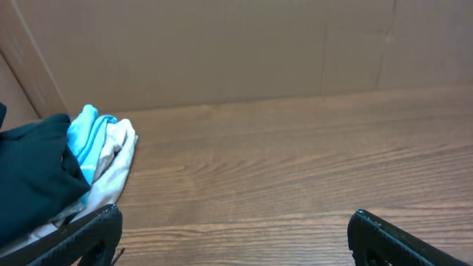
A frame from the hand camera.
distance from fingertips to the black garment at pixel (43, 183) ... 0.242 m
